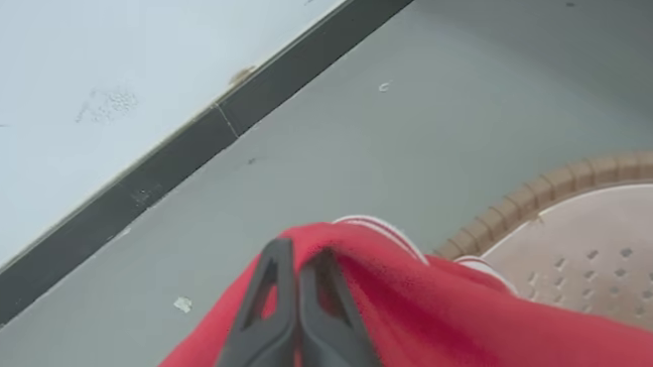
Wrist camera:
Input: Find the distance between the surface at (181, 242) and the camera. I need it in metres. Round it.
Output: Estimated at 0.42 m.
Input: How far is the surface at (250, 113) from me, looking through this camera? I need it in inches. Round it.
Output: 18 in or so.
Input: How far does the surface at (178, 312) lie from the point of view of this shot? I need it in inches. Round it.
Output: Approximately 15 in.
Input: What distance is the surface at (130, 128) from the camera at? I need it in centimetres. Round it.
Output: The surface at (130, 128) sits about 39 cm away.
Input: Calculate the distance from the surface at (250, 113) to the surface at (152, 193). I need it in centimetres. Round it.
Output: My estimate is 11 cm.
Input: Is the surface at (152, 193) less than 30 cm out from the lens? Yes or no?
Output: No.
